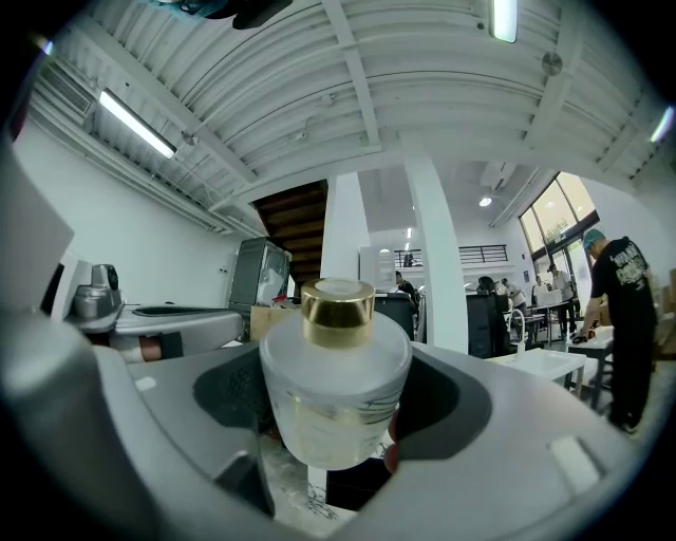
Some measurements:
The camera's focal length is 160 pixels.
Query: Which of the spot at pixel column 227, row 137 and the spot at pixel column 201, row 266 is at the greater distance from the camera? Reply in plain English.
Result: Farther: the spot at pixel column 201, row 266
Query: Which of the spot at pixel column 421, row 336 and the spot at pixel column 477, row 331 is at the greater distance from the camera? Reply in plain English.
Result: Farther: the spot at pixel column 421, row 336
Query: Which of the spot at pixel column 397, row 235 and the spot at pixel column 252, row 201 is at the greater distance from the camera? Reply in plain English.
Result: Farther: the spot at pixel column 397, row 235
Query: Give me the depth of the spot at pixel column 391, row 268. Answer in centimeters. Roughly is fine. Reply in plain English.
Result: Depth: 229 centimeters.
